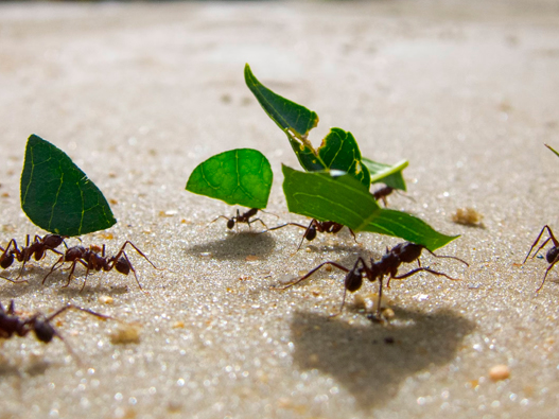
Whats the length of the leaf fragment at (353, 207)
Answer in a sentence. The longest side of the leaf fragment at (353, 207) is approximately 1.6 centimeters.
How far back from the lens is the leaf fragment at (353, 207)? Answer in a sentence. The camera is separated from the leaf fragment at (353, 207) by 7.8 centimeters.
